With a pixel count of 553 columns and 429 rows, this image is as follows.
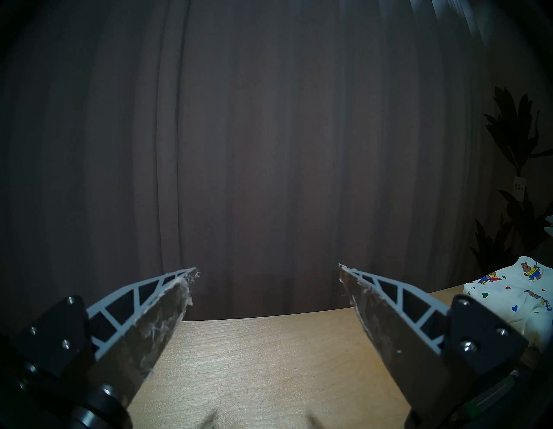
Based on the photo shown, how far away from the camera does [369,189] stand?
862mm

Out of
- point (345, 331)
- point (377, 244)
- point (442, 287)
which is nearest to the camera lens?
point (345, 331)

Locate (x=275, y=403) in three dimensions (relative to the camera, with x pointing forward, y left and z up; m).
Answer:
(0.190, -0.003, -0.197)

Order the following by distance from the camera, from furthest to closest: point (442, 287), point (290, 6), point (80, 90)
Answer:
point (442, 287), point (290, 6), point (80, 90)

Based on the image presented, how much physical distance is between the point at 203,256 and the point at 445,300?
2.437ft

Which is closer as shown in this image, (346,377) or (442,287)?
(346,377)

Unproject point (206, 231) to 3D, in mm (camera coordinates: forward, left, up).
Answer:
(771, 244, -66)

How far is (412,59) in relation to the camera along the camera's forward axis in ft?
2.64

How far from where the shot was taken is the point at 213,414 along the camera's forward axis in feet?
0.56

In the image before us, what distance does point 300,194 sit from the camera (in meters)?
0.81

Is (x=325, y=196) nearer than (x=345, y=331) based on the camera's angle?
No

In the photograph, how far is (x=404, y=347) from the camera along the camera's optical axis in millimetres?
62

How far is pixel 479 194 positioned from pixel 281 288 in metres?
1.29

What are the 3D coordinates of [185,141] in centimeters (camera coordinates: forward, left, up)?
(69.9, 29.9, 24.5)

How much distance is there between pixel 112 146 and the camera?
64.0cm

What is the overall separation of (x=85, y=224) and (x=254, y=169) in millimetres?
642

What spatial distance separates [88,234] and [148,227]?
23.0 centimetres

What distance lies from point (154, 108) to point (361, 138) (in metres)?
0.77

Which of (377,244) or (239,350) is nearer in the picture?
(239,350)

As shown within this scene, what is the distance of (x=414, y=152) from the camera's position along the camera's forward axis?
0.88 metres

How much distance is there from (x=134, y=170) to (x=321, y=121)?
0.69 m

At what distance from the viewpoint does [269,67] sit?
0.70m

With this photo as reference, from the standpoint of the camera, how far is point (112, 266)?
0.71m
